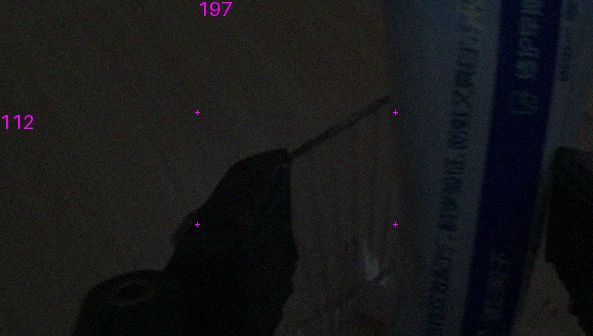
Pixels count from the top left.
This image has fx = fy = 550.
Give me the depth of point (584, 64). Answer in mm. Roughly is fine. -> 81 millimetres
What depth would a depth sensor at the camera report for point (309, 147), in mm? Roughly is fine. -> 124 millimetres
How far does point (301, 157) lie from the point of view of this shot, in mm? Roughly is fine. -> 124 millimetres
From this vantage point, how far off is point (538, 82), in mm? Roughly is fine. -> 78 millimetres
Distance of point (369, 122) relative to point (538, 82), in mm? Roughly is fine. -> 52 millimetres
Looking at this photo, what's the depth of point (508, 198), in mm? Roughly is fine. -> 83 millimetres
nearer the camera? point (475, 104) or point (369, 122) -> point (475, 104)
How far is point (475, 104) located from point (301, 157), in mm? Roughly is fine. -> 51 millimetres
